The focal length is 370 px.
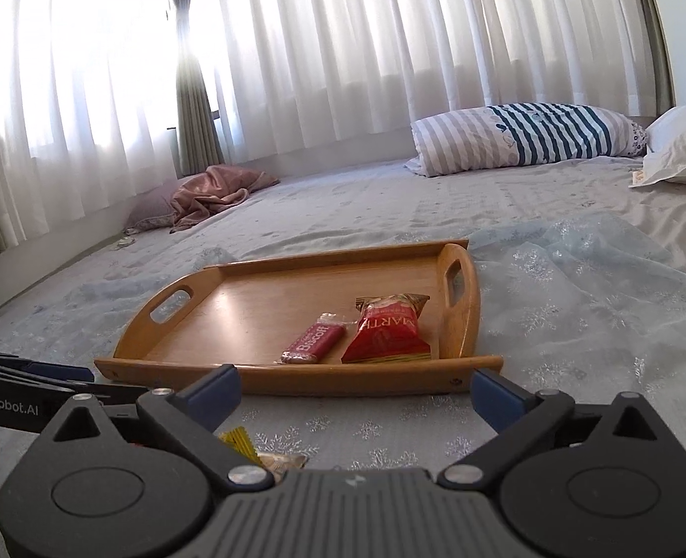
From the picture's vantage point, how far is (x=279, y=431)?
0.228m

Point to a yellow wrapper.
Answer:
(236, 442)

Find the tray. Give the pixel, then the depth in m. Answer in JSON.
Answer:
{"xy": [311, 375], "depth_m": 0.244}

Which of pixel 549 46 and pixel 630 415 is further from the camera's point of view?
pixel 549 46

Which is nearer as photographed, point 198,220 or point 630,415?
point 630,415

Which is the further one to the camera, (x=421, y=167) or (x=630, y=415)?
(x=421, y=167)

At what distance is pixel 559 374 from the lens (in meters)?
0.211

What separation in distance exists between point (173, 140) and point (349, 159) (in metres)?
0.843

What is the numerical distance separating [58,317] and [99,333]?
8.22 inches

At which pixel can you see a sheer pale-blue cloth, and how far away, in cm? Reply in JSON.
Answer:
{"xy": [585, 310], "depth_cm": 25.7}

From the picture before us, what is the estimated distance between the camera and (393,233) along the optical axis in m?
0.541

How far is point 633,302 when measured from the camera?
0.254 metres

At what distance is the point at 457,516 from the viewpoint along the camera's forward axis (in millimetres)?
45

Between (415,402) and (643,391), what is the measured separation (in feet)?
0.509

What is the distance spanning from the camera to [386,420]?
8.69 inches

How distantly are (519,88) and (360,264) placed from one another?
54.55 inches

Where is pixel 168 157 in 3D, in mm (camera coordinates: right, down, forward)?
(-794, -547, 1489)

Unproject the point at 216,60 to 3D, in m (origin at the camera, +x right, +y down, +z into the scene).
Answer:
(-0.644, -1.087, 1.548)

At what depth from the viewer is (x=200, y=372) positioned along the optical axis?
0.270 meters

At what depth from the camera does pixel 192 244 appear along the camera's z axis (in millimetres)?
832
